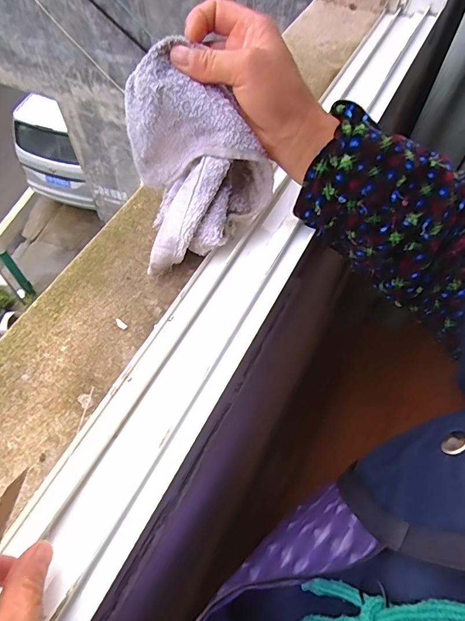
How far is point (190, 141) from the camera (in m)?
0.270
